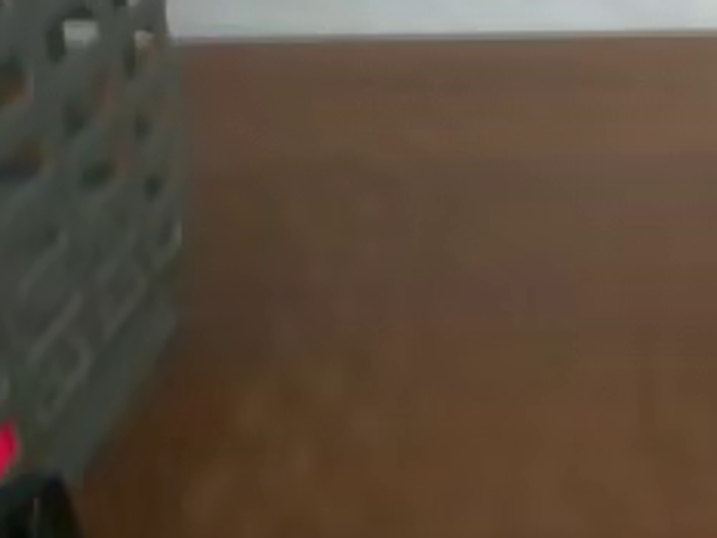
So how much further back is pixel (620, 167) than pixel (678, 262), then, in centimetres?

approx. 6.7 cm

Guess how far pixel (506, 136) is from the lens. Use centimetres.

approx. 50.7 cm

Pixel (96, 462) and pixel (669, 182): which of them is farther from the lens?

pixel (669, 182)

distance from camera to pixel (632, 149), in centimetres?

approx. 48.1 cm

